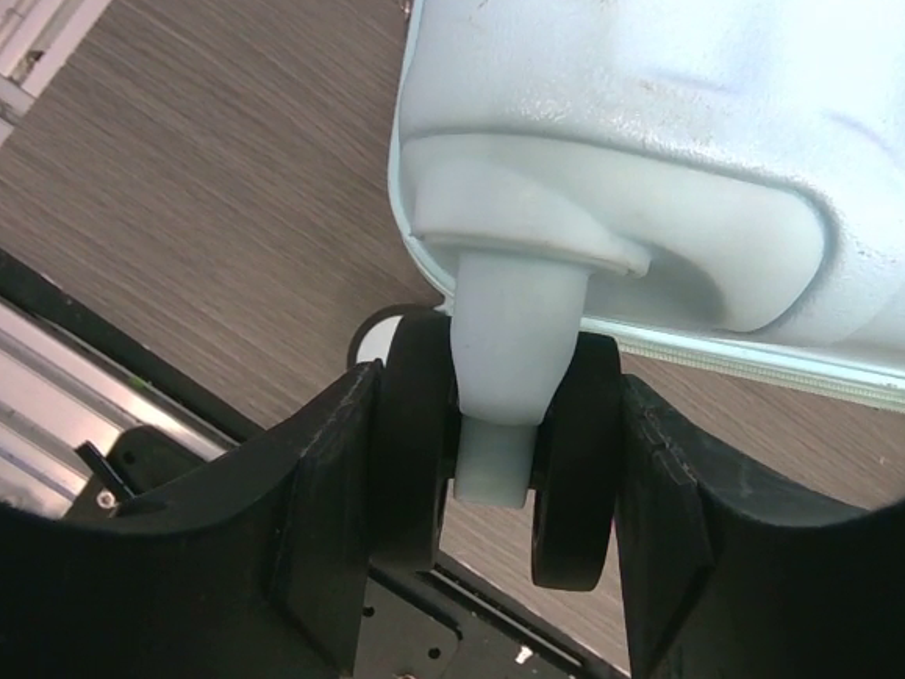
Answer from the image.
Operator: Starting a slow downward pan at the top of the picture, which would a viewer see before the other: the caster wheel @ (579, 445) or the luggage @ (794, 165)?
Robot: The luggage
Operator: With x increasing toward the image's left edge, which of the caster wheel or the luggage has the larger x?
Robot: The caster wheel
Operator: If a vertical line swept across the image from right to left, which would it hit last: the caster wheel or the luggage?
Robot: The caster wheel
